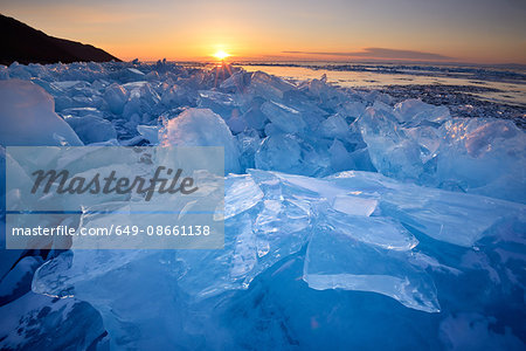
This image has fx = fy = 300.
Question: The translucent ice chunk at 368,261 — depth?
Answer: Maybe 94.5 cm.

